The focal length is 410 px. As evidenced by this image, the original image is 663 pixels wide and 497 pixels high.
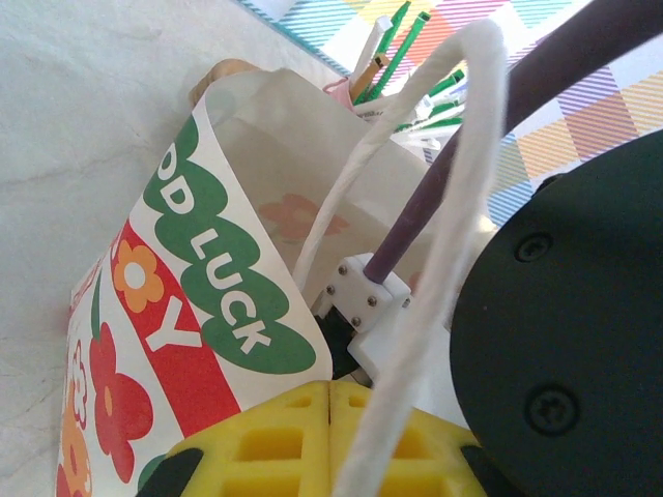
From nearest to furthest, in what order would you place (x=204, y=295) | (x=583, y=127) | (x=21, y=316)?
(x=204, y=295), (x=21, y=316), (x=583, y=127)

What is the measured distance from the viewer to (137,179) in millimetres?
356

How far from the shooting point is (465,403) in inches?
2.25

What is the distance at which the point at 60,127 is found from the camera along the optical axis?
321 millimetres

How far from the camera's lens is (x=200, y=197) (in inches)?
4.72

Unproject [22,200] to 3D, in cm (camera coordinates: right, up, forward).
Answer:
(-21.6, 3.5, 28.6)

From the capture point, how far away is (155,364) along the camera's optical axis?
123 mm

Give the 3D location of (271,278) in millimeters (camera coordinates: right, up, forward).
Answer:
(-14, -7, 108)

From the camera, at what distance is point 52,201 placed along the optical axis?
300mm

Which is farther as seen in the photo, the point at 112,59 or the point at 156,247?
the point at 112,59

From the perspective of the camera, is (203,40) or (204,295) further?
(203,40)

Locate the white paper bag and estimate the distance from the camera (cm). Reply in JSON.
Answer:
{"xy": [207, 280], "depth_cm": 11.6}

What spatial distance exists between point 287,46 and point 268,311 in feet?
1.929

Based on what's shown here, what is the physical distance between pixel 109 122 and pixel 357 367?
1.090 feet

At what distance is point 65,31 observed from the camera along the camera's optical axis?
13.79 inches

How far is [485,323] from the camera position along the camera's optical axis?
0.202 ft

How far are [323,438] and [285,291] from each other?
46mm

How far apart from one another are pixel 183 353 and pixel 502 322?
91mm
